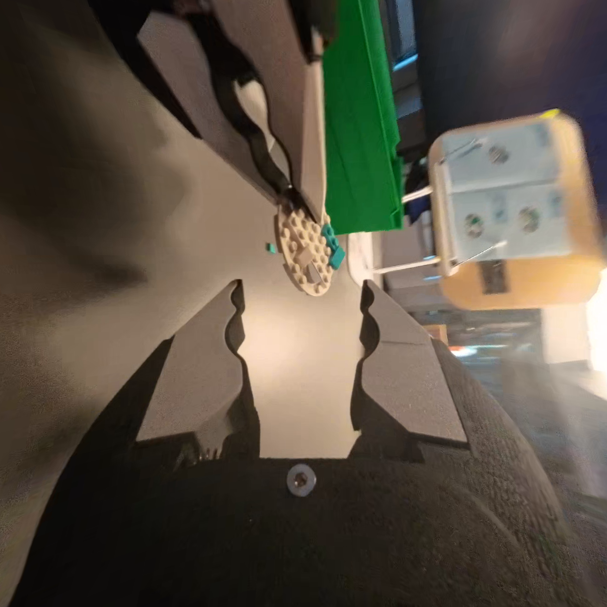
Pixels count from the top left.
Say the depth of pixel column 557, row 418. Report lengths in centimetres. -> 402.3
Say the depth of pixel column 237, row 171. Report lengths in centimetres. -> 13.3
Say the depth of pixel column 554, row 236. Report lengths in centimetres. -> 42.0
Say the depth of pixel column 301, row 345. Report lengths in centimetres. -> 27.6
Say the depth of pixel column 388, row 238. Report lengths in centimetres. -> 409.8
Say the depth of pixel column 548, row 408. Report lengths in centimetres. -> 425.0
